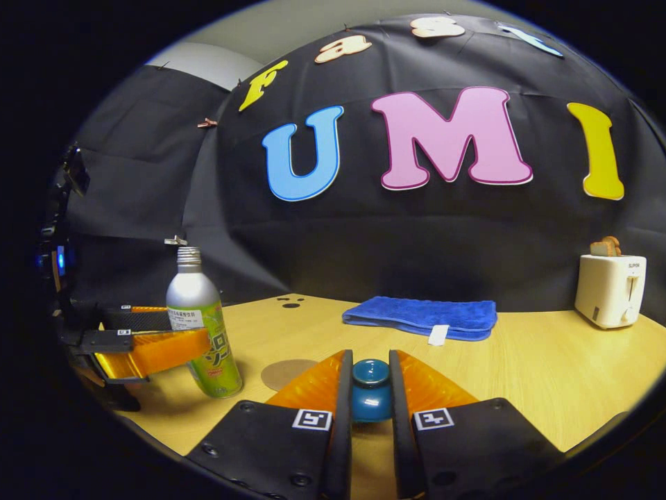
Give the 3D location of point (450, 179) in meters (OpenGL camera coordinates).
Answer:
(0.264, 0.189, -0.436)

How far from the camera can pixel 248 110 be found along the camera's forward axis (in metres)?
0.808

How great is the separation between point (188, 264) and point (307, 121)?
0.666 meters

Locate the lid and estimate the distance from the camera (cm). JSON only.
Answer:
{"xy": [370, 392], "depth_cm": 9.6}

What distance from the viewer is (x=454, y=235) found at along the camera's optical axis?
0.465 metres

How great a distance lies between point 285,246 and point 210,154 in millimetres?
819

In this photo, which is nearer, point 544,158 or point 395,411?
point 395,411

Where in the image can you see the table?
[549, 375]

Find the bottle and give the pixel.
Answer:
[200,320]

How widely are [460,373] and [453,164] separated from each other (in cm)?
47.9

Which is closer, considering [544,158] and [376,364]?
[376,364]

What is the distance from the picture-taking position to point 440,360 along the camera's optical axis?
27.5cm

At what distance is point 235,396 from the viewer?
20.1 cm

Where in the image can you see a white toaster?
(610, 288)

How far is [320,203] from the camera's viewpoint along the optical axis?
0.673m

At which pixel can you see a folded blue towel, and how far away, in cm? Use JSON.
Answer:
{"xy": [420, 316], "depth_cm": 44.5}

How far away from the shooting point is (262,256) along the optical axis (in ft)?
2.972

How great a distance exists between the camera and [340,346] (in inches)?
14.92

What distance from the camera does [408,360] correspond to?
11.7cm

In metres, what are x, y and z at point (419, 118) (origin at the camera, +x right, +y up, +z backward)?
(0.198, 0.379, -0.434)

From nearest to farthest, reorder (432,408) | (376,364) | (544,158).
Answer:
(432,408) < (376,364) < (544,158)

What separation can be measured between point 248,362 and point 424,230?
498 millimetres
